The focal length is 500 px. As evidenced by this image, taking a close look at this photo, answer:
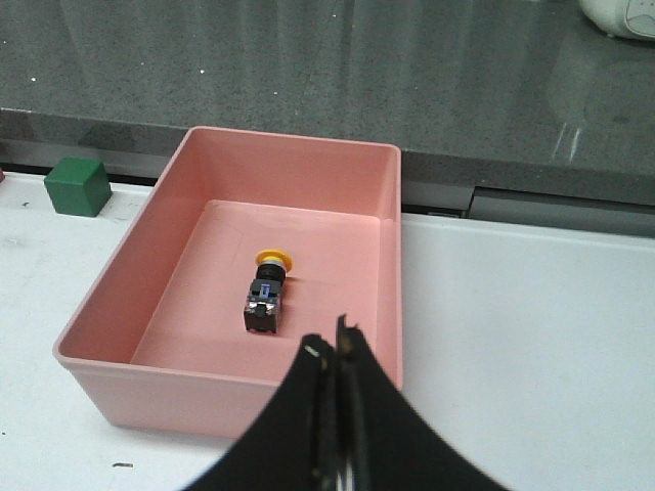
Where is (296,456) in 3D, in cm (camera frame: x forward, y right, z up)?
(6.8, -0.4, -3.0)

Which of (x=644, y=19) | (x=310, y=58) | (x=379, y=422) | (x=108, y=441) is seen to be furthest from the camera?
(x=644, y=19)

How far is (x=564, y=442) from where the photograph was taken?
1.378 feet

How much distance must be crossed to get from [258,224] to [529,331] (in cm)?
31.7

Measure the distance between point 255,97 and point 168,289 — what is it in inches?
10.95

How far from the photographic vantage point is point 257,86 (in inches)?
26.52

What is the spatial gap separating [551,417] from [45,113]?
0.619 meters

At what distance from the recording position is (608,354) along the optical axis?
0.489m

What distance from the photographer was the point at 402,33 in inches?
33.50

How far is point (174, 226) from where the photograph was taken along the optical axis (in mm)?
532

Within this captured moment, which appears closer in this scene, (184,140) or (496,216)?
(184,140)

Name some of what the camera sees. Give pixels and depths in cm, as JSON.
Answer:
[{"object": "pink bin", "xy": [113, 285], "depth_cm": 41.4}]

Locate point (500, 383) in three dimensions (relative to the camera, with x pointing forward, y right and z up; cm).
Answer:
(46.0, 16.0, -13.5)

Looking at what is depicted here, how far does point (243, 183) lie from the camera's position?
23.93 inches

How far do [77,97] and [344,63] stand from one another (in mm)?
364

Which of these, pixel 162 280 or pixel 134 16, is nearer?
pixel 162 280

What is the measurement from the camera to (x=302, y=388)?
8.7cm

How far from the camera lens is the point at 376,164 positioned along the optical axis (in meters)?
0.571
